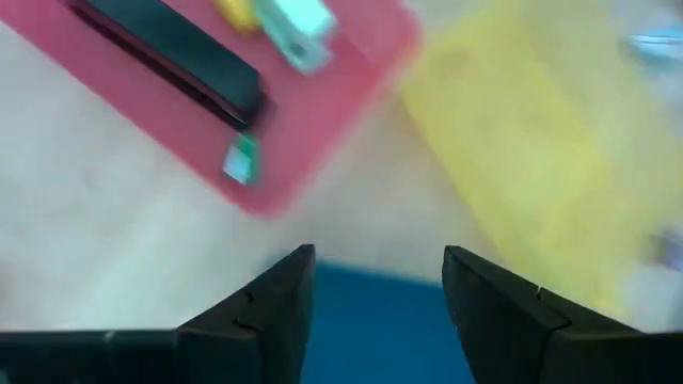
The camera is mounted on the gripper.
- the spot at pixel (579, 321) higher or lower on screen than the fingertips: lower
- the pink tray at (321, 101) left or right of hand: left
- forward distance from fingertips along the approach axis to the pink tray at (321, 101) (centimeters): 21.2
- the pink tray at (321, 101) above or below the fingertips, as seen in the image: above
